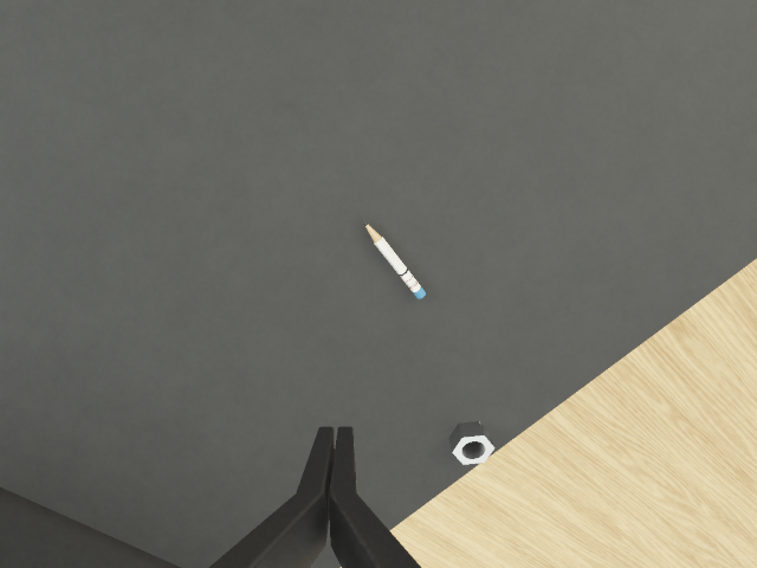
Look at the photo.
(1) Lining up with the spot at (x=749, y=238) — what's the left/right and up/down move for the gripper, in inches? Format: JSON Positive means right and up.
Solution: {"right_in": 13.3, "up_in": 0.7}
(2) Lining up with the spot at (x=131, y=200) — what's the left/right and up/down move for the gripper, in inches? Format: JSON Use signs: + is right and up.
Solution: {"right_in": -7.2, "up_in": 2.0}
(3) Is the pointing axis of your fingers within 2 inches of the pencil? Format: JSON
Solution: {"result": true}
